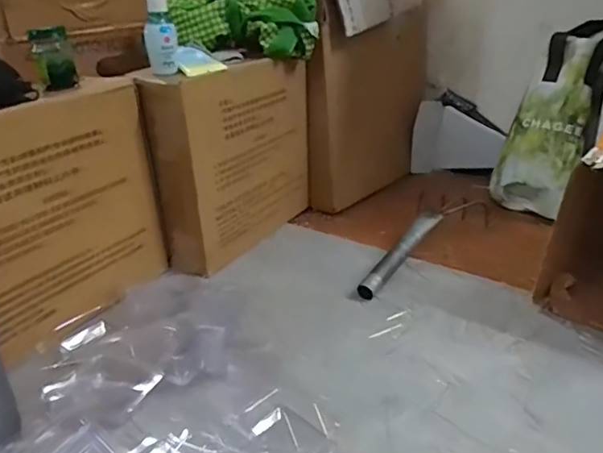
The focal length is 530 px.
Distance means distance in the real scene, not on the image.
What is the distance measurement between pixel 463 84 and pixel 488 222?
35.2 centimetres

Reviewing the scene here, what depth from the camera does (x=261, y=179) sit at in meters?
0.819

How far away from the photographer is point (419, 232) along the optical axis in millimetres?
766

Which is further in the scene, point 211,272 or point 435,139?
point 435,139

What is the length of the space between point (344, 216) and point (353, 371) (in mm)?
419

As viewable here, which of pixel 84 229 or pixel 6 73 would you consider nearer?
pixel 6 73

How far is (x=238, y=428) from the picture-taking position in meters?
0.483

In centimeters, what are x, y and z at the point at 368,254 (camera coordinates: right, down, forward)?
(9.7, 4.0, 76.6)

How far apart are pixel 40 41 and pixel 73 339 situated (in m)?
0.349

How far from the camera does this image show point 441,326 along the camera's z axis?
2.050ft

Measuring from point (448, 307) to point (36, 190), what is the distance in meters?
0.498

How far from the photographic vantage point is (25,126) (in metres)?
0.544

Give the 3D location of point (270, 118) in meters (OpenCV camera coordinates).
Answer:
(-0.048, -0.166, 0.808)

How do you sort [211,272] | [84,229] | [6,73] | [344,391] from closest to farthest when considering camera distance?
1. [344,391]
2. [6,73]
3. [84,229]
4. [211,272]

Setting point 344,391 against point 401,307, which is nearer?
point 344,391

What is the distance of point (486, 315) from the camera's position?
0.641 metres

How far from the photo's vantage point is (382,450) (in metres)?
0.469

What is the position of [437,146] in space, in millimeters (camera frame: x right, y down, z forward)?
(282, -166, 1091)

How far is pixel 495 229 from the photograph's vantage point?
859 mm

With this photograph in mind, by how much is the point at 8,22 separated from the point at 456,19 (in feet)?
2.592

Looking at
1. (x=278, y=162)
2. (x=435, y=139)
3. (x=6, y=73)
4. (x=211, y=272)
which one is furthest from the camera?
(x=435, y=139)

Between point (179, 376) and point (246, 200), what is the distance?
322mm

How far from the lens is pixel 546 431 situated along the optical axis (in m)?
0.479
